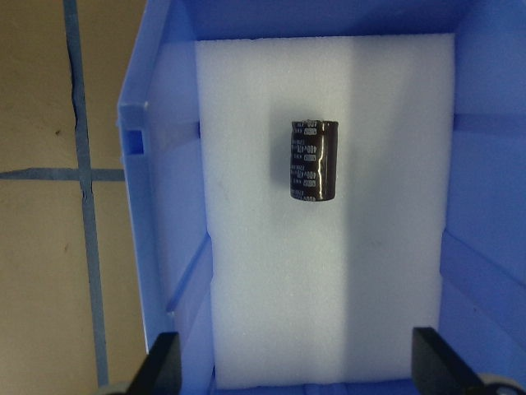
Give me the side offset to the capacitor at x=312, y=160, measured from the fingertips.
0.7 in to the right
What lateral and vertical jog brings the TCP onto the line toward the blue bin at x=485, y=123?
5.0 in to the right and 3.9 in up
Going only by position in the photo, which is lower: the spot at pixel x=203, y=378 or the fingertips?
the spot at pixel x=203, y=378
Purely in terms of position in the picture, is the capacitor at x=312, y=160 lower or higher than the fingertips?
higher
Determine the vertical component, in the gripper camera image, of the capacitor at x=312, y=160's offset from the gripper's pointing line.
2.9 in up
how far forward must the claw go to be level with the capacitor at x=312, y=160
3.4 in
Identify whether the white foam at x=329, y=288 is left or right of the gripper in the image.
right
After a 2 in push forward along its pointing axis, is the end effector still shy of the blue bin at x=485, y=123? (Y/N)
Y
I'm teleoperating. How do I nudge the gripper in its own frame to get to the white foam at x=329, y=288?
1.5 in to the right, 1.0 in down and 5.5 in forward
